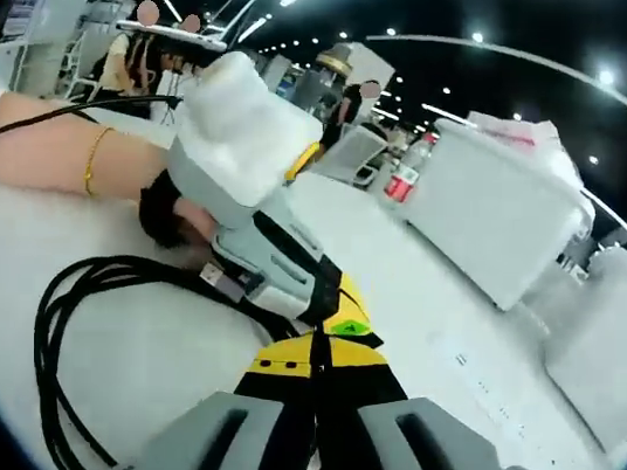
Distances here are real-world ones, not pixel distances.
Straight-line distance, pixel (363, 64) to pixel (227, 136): 547.8 cm.
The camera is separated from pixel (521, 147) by 34.6 cm.
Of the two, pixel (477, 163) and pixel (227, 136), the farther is pixel (477, 163).
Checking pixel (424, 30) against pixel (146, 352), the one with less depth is pixel (146, 352).
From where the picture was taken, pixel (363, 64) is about 419.5 cm away.
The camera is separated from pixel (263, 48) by 438.7 cm.
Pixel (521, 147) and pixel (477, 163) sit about 10.8 cm from each other.
